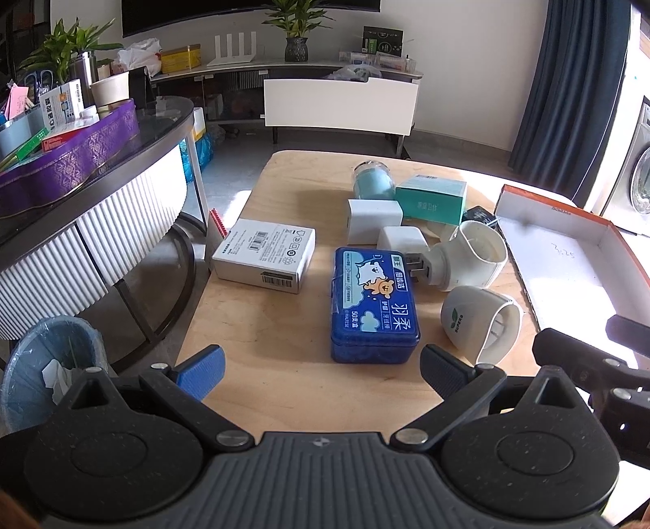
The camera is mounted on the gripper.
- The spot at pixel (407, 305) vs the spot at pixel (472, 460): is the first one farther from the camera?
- Yes
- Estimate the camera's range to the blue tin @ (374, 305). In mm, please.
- 204 mm
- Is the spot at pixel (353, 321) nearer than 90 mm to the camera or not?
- No
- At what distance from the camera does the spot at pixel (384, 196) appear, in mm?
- 292 mm
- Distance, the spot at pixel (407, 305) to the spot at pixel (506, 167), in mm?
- 1686 mm
